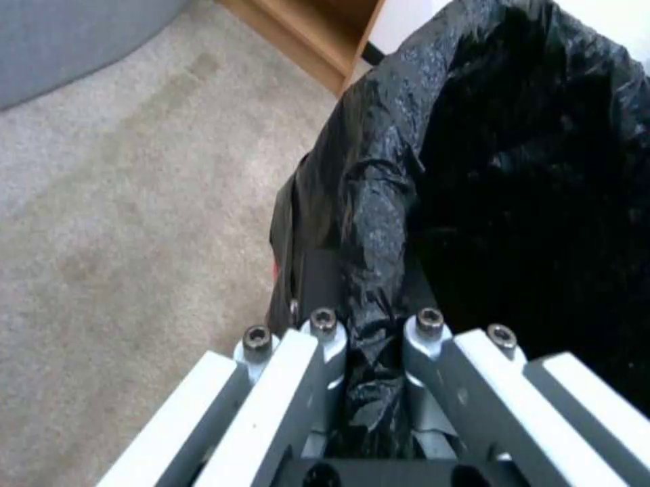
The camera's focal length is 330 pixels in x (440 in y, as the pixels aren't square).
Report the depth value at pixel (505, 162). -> around 0.198 m
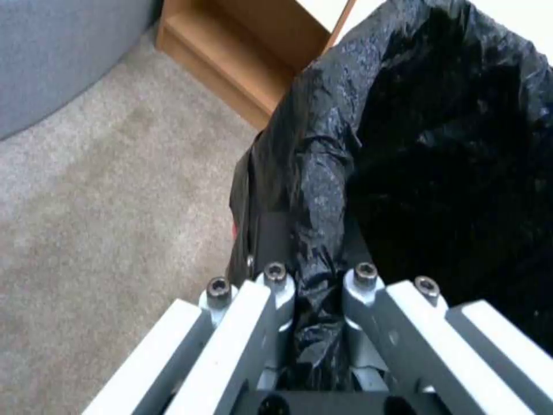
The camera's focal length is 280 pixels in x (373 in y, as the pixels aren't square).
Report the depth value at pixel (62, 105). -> around 0.501 m
